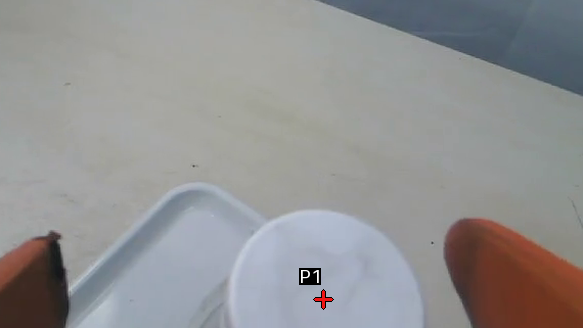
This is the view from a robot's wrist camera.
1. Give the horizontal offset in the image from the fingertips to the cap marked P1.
Right: 0.4 inches.
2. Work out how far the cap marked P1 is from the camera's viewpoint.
About 3.7 inches.
